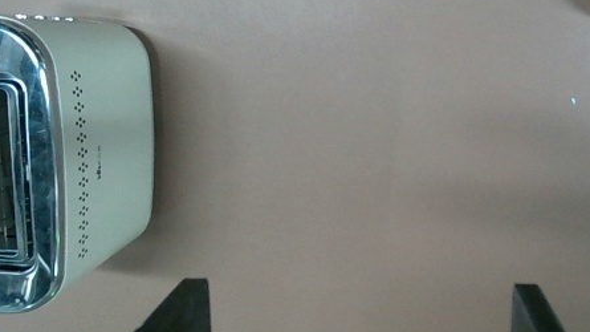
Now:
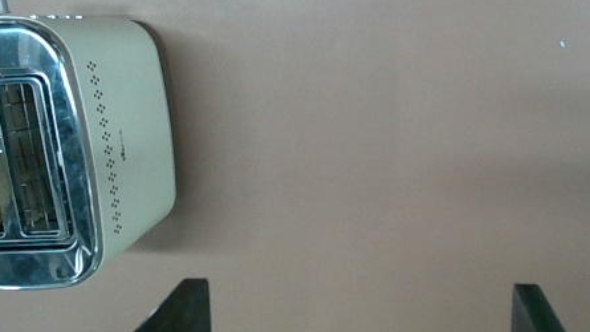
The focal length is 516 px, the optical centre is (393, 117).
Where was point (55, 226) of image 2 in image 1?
[13, 245]
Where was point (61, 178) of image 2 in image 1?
[27, 195]
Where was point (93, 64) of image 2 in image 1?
[78, 74]
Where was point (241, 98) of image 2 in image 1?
[233, 121]
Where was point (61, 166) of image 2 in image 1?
[28, 182]
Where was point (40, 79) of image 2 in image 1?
[17, 85]
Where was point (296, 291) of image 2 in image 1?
[267, 329]
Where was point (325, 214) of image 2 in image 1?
[307, 251]
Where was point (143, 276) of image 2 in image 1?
[106, 297]
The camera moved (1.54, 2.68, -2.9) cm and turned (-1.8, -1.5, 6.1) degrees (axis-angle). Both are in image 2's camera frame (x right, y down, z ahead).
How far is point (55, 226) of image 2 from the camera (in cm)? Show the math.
Same point in image 1: (13, 245)
Lens distortion: small
Corrected for the turn = (13, 245) rotated by (1.8, 1.5, -6.1) degrees = (51, 264)
Shift in y = 264 - 226 = 38 px
Pixels from centre = 264 - 117 = 147 px
Depth = (focal length * move down - pixels from centre * move ahead) / shift = (516 * 2.68 - 147 * (-2.9)) / 38 = (1382.88 - (-426.3)) / 38 = 1809.18 / 38 = 47.6 cm
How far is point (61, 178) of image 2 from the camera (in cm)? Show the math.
Same point in image 1: (27, 195)
Lens distortion: small
Corrected for the turn = (27, 195) rotated by (1.8, 1.5, -6.1) degrees = (58, 214)
Shift in y = 214 - 178 = 36 px
Pixels from centre = 214 - 117 = 97 px
Depth = (focal length * move down - pixels from centre * move ahead) / shift = (516 * 2.68 - 97 * (-2.9)) / 36 = (1382.88 - (-281.3)) / 36 = 1664.18 / 36 = 46.2 cm
